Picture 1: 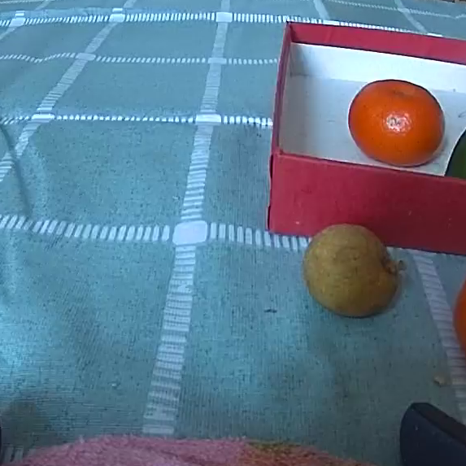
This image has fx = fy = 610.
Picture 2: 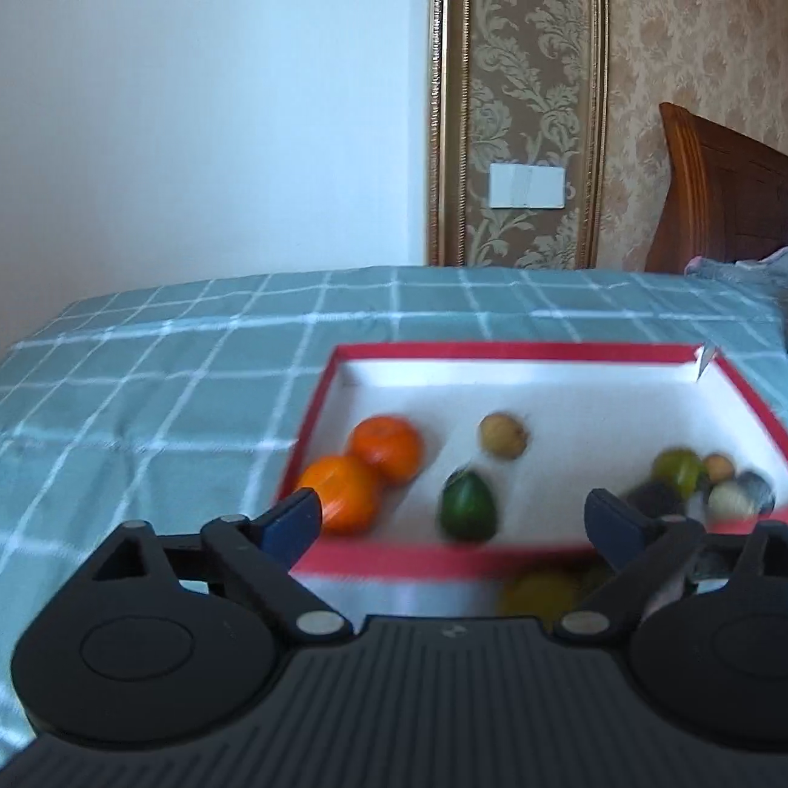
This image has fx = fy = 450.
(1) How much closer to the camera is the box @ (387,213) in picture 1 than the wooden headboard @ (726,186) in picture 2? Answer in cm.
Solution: 77.3cm.
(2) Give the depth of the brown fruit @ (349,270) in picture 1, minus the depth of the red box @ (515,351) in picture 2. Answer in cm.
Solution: -16.6cm.
